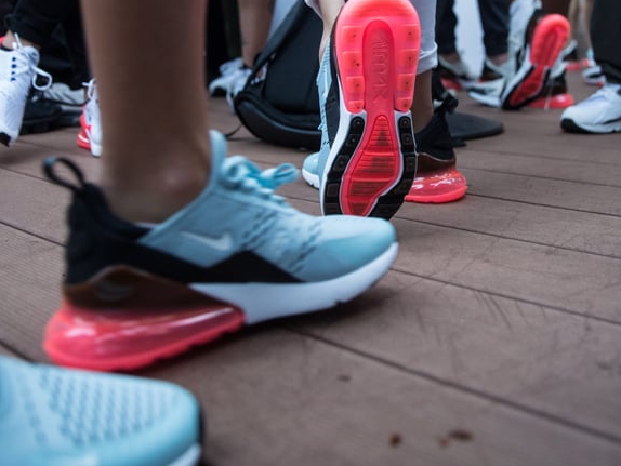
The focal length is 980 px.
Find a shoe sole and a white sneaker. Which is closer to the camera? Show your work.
Shoe sole: at (192, 327), depth: about 75.6 cm
White sneaker: at (1, 87), depth: about 149.6 cm
Comparison: 75.6 < 149.6
Closer to the camera: shoe sole
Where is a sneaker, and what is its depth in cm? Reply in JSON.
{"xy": [203, 268], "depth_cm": 75.2}
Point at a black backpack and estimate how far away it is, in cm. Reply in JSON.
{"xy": [286, 84], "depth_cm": 151.9}
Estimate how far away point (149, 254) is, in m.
0.730
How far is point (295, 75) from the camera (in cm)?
150.9
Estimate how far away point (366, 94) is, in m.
0.957
